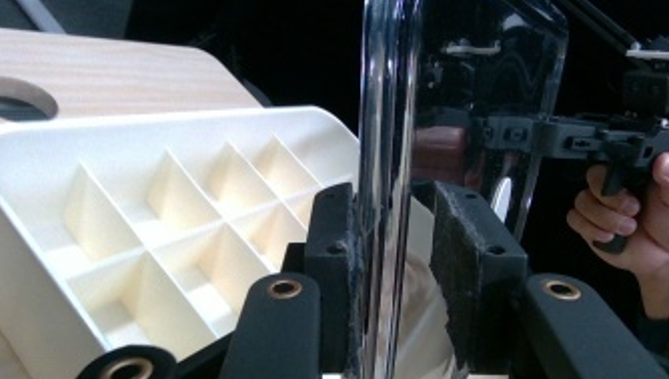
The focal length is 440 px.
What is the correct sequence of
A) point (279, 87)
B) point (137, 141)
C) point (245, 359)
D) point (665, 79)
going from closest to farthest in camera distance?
1. point (245, 359)
2. point (137, 141)
3. point (665, 79)
4. point (279, 87)

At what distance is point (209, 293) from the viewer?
0.288 m

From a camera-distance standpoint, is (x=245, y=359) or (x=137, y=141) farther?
(x=137, y=141)

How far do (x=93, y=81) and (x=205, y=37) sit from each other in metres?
1.181

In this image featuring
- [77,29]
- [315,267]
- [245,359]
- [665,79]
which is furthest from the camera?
[77,29]

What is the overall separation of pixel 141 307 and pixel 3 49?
24.5cm

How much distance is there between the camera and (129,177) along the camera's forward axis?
0.933ft

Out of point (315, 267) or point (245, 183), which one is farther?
point (245, 183)

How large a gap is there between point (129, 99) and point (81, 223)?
0.541 feet

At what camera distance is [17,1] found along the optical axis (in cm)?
149.9

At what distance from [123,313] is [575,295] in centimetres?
24.4

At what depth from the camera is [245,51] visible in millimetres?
1494

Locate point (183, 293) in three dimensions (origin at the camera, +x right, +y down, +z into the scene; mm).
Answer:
(-78, 54, 228)

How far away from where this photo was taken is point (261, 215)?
12.26 inches

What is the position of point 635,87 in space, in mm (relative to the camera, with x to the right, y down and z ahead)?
(236, -80, 327)

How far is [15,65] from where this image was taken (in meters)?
0.338

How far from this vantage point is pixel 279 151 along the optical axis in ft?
1.278

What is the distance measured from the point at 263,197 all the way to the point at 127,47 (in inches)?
9.41

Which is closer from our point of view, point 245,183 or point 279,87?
point 245,183

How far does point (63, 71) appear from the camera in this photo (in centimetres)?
36.4

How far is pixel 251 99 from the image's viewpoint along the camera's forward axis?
20.34 inches

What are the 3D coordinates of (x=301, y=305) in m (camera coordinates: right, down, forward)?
(-0.005, 0.019, 0.069)

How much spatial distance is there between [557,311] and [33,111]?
1.258 ft
